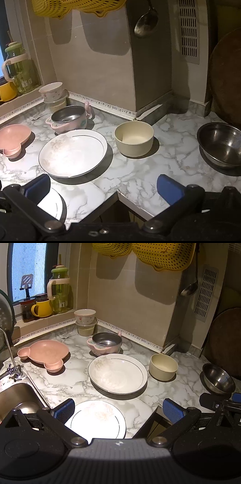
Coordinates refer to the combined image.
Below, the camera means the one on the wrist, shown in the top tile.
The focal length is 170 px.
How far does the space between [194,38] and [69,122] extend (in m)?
0.511

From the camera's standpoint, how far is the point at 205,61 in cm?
52.2

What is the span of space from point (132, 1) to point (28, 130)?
0.571 meters

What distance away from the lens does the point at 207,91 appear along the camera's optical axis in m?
0.582

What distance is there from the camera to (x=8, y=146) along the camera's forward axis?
1.807 feet

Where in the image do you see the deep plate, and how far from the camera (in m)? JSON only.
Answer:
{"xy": [73, 152], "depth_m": 0.487}

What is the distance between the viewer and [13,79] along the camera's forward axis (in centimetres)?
62.6

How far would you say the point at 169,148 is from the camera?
48.7 centimetres

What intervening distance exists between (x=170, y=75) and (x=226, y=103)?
24.0cm

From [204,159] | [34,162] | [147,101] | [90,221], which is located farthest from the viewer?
[147,101]

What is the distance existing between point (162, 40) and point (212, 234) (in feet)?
1.934

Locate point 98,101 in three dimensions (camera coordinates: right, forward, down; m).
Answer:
(-0.081, 0.642, -0.073)

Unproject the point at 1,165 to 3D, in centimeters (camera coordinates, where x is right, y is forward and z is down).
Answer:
(-40.1, 46.8, 14.6)

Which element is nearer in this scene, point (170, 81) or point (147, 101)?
point (147, 101)

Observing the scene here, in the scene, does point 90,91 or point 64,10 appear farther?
point 90,91

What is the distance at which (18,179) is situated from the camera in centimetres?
41.4

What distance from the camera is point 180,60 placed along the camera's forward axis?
0.590 m

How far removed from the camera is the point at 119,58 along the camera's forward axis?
0.476m
